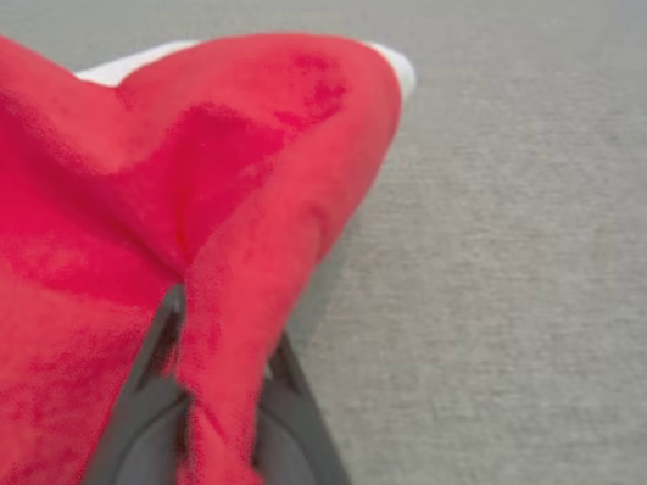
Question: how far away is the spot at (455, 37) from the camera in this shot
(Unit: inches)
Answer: The spot at (455, 37) sits about 9.7 inches away.

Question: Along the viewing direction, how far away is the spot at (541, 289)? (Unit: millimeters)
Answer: Close to 156 millimeters.

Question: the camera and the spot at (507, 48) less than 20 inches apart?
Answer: Yes.

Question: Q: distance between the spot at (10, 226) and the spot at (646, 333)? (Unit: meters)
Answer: Roughly 0.156 meters.

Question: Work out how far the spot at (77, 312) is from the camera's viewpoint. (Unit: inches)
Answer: Somewhere near 5.0 inches.

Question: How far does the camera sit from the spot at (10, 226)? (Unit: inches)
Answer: Looks like 5.4 inches.

